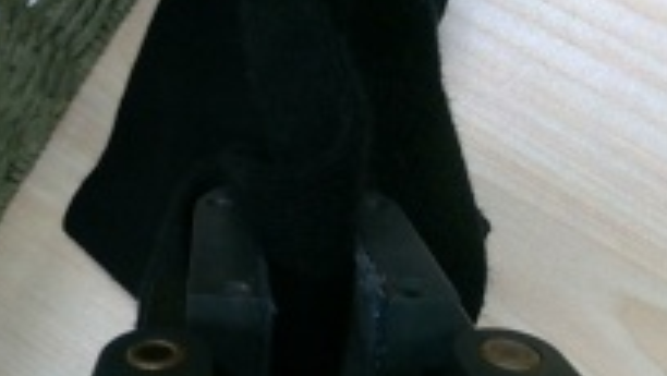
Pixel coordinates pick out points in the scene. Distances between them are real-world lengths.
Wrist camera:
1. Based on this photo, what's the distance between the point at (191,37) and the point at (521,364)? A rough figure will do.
Approx. 0.16 m.
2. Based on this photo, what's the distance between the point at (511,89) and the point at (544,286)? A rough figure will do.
Approx. 0.06 m.
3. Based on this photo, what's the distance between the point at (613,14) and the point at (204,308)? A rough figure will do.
Approx. 0.18 m.
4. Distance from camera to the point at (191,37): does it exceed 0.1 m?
Yep.
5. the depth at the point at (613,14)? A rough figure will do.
Approx. 0.22 m.
